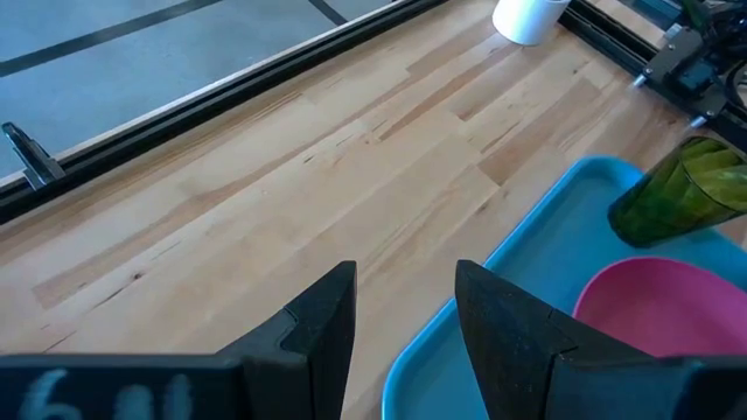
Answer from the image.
**Question:** Does reaching the dark green cup mean moving the hand left or right?
**Answer:** right

**Question:** Quick check: fingertips to the dark green cup, along the approach axis, how far? Round it. Write numbers in words.
**Answer:** twenty-five centimetres

